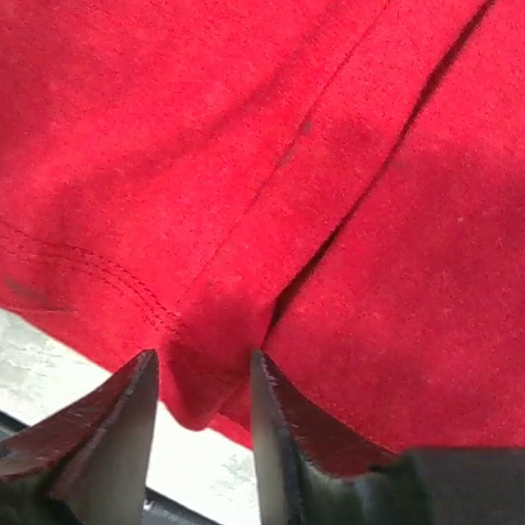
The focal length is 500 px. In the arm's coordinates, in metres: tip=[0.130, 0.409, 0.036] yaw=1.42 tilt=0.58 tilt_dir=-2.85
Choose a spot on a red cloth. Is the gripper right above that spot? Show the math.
Red cloth: pixel (365, 190)
Where the gripper would land: (212, 351)
Error right in the image ≈ 0.042 m
Error up in the image ≈ 0.051 m
Image right, in the arm's axes = (cos(yaw), sin(yaw)) = (cos(1.42), sin(1.42)) = (0.150, 0.989)
Image up, in the arm's axes = (-sin(yaw), cos(yaw)) = (-0.989, 0.150)
Move = error right * image right + error up * image up = 0.042 * (0.150, 0.989) + 0.051 * (-0.989, 0.150) = (-0.044, 0.049) m
New position = tip + move = (0.130, 0.409) + (-0.044, 0.049) = (0.086, 0.458) m
Distance to move = sqrt((-0.044)^2 + 0.049^2) = 0.066 m
Lined up (within 0.02 m)? 0.066 >= 0.02, so no
